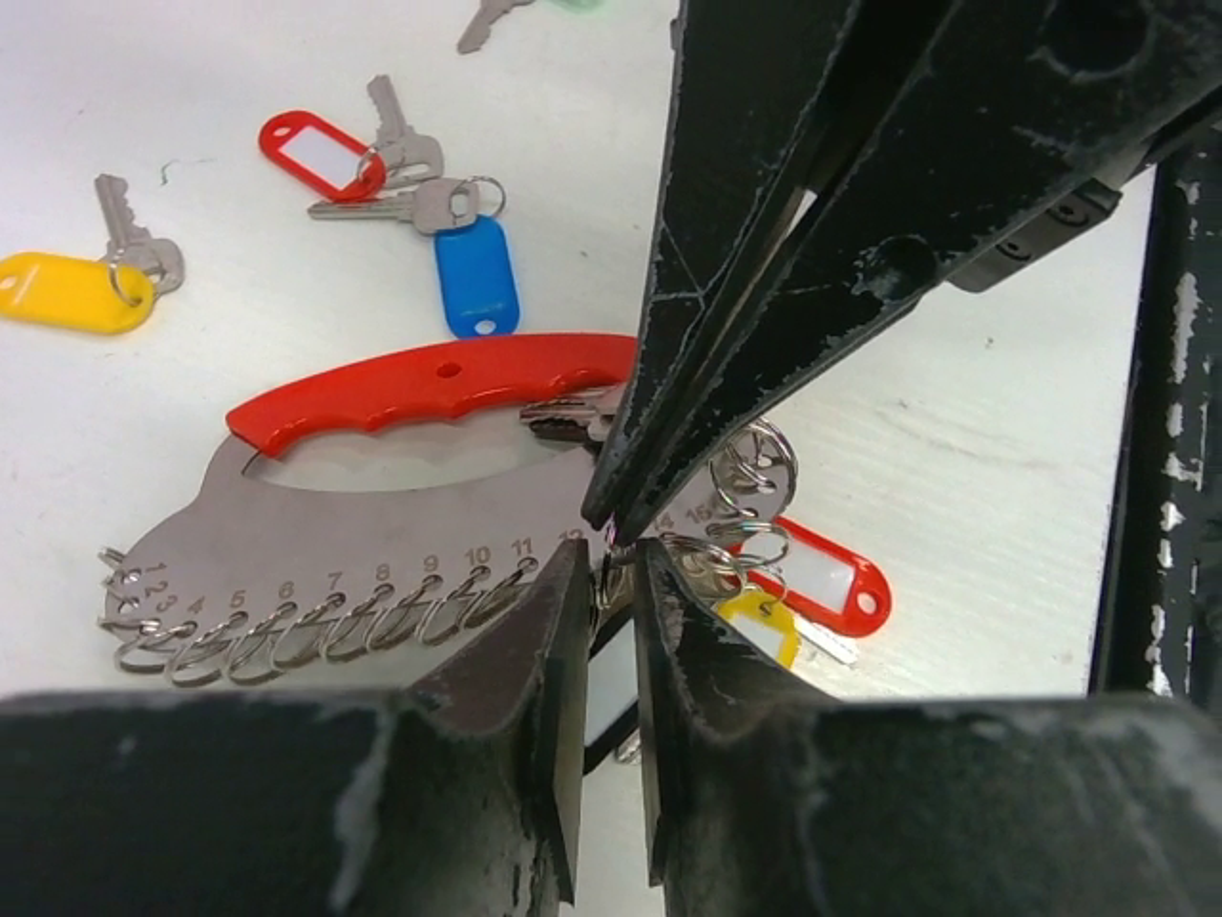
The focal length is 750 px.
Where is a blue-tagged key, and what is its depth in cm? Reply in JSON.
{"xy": [472, 256], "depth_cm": 22.8}
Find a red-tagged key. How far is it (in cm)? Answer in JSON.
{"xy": [298, 142], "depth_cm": 24.4}
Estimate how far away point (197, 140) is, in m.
0.244
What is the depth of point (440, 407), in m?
0.200
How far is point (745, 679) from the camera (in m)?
0.080
